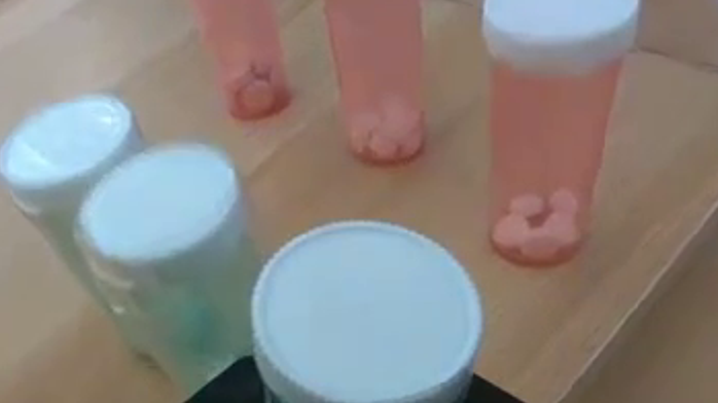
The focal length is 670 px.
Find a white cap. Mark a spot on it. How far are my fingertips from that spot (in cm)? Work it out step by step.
Where the fingertips would meet: at (343, 397), depth ≈ 11.0 cm
White cap: at (365, 295), depth ≈ 7.5 cm
Ahead = object depth − fingertip depth = 7.5 − 11.0 = -3.5 cm
Right of the fingertips ≈ -0.1 cm
Down from the fingertips ≈ -1.7 cm
Distance = √(ahead² + right² + down²) = √((-3.5)² + (-0.1)² + (-1.7)²) = 3.9 cm
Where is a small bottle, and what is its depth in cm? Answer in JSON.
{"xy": [560, 7], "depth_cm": 11.8}
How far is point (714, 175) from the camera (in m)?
0.165
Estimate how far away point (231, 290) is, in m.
0.110
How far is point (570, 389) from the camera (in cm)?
13.7
